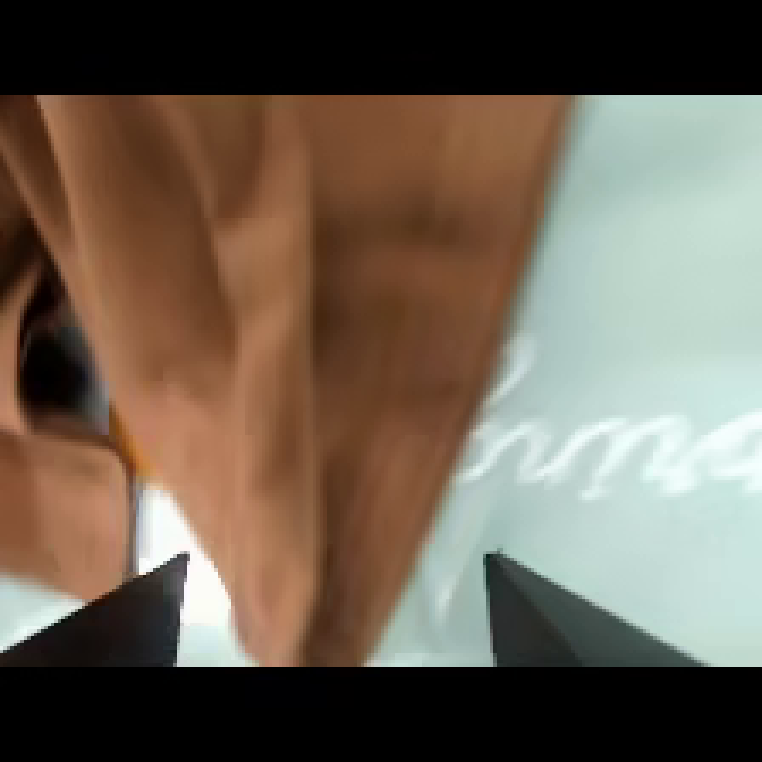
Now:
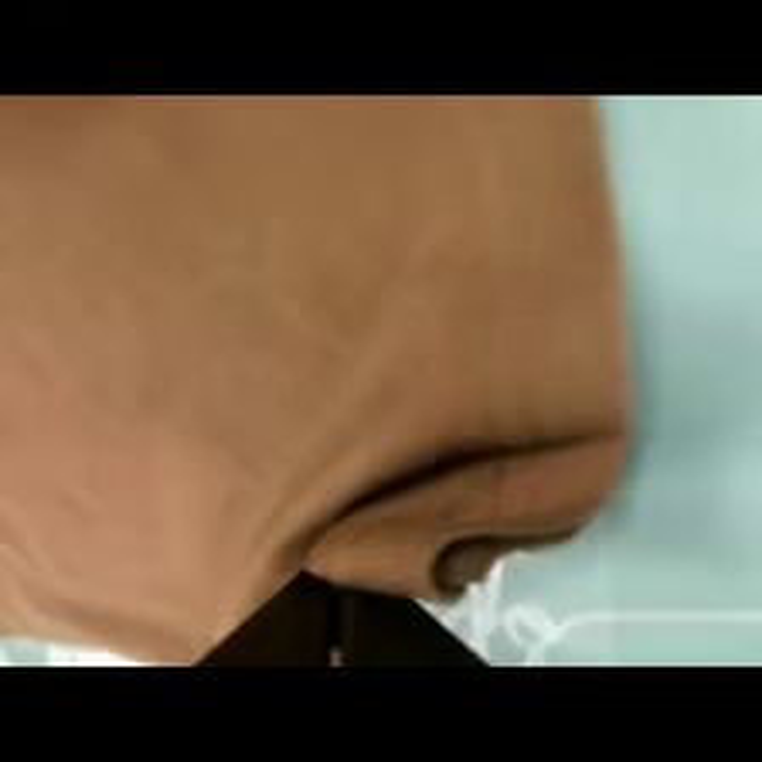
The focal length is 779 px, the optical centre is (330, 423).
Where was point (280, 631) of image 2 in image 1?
on the gripper
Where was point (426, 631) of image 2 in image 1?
on the gripper
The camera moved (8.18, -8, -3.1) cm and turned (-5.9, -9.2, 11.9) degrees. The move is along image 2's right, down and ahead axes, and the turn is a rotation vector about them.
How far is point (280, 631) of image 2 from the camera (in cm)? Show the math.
Match in image 1: it moves with the camera, so can't triangulate
Depth by eye ~ 14.4 cm
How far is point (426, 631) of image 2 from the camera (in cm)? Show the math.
Match in image 1: it moves with the camera, so can't triangulate
Depth by eye ~ 14.5 cm
